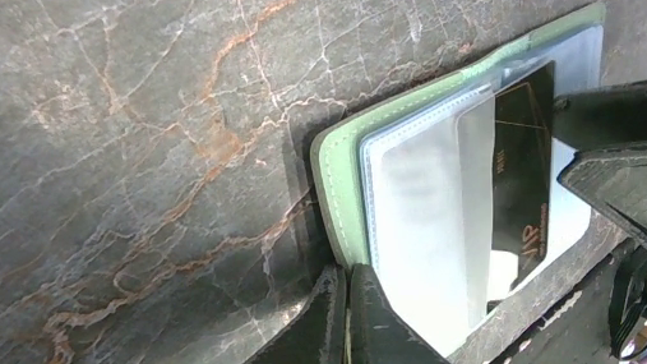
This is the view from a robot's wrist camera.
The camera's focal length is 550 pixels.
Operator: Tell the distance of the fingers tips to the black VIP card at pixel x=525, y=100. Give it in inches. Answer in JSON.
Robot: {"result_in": 3.5}
